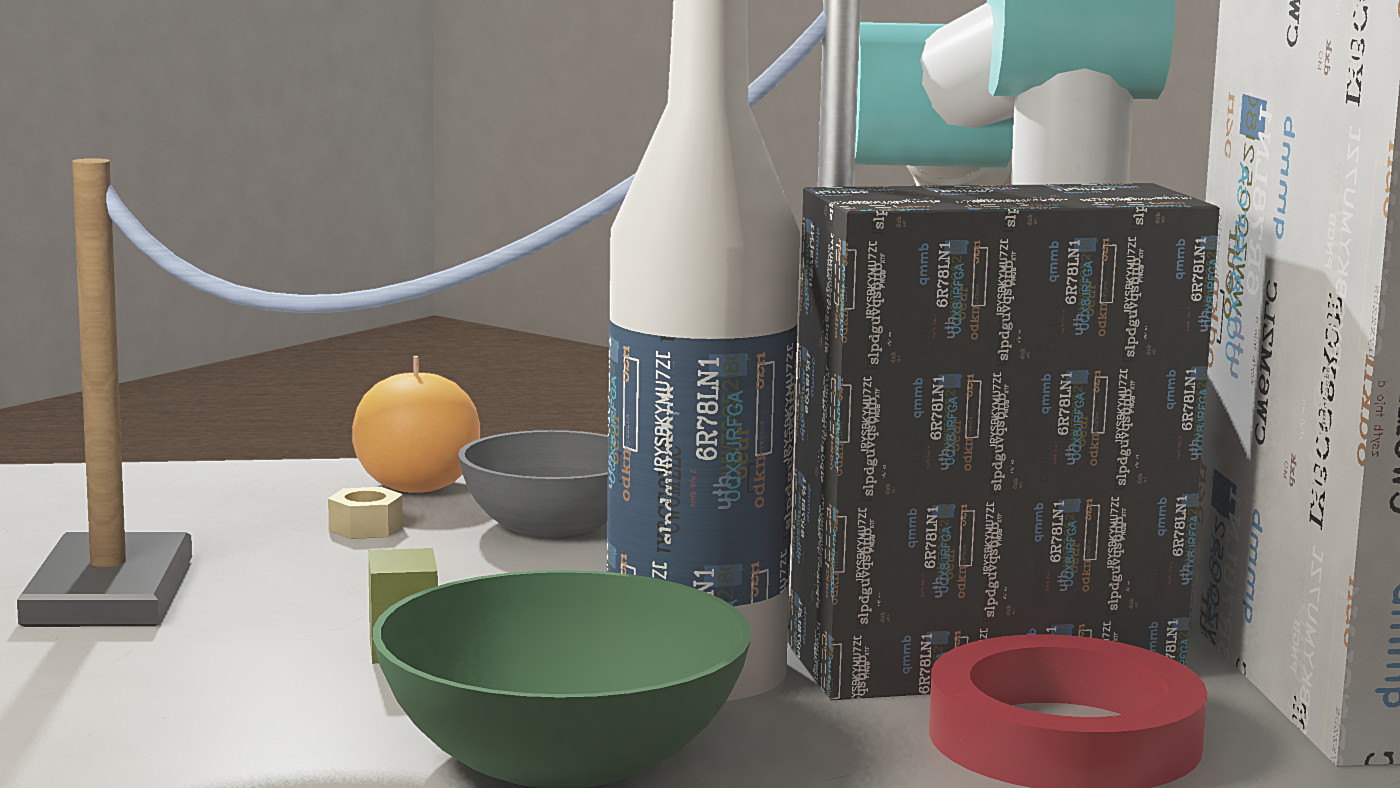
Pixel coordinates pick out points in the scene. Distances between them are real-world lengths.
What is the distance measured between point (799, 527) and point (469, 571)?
0.633 feet

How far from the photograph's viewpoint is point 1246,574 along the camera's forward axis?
37.45 inches

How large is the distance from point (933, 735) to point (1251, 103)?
0.970 feet

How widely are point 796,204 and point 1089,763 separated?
406.8 cm

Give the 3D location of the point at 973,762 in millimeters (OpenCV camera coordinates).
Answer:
(103, 138, 849)

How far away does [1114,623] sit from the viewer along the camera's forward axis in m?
0.94

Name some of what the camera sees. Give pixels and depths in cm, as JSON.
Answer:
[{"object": "nut", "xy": [365, 512], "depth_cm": 111.6}, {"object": "bowl", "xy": [540, 496], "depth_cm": 109.4}]

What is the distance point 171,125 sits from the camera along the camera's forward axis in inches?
189.22

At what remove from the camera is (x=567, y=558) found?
43.10 inches

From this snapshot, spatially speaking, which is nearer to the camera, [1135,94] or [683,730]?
[683,730]

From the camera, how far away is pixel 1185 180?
14.156 ft

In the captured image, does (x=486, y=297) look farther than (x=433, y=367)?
Yes

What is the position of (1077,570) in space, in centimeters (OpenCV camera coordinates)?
(15.5, 7.2, 92.8)

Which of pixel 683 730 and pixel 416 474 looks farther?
pixel 416 474

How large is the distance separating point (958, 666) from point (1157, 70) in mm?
421

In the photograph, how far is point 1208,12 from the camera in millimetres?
4228

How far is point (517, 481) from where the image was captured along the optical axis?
1.09 m

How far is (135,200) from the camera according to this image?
476.0 centimetres
